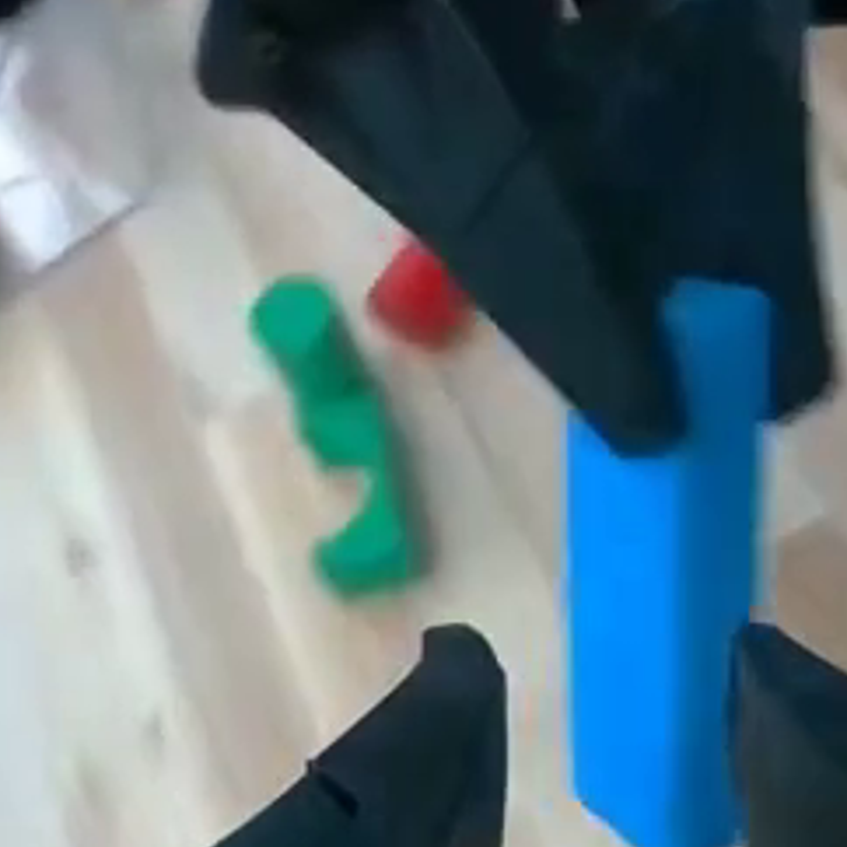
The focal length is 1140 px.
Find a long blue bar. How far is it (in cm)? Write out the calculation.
Pixel: (656, 607)
Edge pixels: (566, 566), (758, 579)
Span in the image = √((758 − 566)² + (579 − 566)²) = 192 px
Real span ≈ 2.6 cm
Distance from the camera = focal length × real span ÷ span in the image = 1140 × 2.6 ÷ 192 = 15.4 cm
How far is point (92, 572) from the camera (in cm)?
40.2
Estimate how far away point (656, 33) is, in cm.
14.6
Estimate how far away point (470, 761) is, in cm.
7.7
